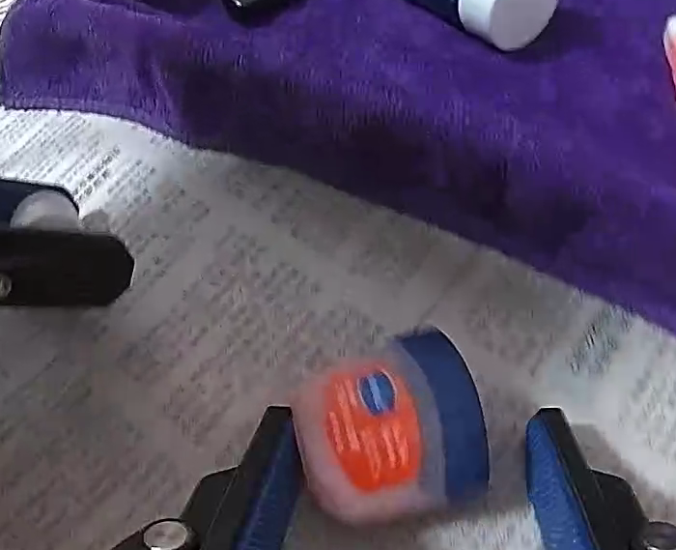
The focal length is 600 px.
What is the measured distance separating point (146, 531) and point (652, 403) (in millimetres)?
108

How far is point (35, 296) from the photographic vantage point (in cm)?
12.2

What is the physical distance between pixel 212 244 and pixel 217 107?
0.131ft

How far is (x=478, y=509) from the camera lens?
0.376ft

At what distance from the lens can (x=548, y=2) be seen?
171mm

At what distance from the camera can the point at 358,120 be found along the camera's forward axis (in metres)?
0.138

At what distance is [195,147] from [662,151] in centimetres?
14.3

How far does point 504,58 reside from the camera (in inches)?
7.08

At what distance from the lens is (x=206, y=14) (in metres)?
0.218

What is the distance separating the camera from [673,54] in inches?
6.39

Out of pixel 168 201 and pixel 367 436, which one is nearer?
pixel 367 436

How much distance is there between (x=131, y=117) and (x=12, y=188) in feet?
0.181

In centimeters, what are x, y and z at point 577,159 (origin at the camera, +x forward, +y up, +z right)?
(11.3, 2.4, 4.9)

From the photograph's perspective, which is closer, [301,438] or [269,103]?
[301,438]

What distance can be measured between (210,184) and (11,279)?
0.074 m

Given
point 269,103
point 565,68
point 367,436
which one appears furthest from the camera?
point 565,68

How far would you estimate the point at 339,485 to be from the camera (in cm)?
10.5

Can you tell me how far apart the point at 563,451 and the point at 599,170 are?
5.6 cm

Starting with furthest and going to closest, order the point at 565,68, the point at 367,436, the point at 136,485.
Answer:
the point at 565,68 → the point at 136,485 → the point at 367,436

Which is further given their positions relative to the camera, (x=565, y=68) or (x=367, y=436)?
(x=565, y=68)

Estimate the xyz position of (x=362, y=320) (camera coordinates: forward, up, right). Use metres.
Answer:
(0.143, -0.011, 0.006)

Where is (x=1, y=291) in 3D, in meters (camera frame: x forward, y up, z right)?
(0.113, -0.003, -0.072)

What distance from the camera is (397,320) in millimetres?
142
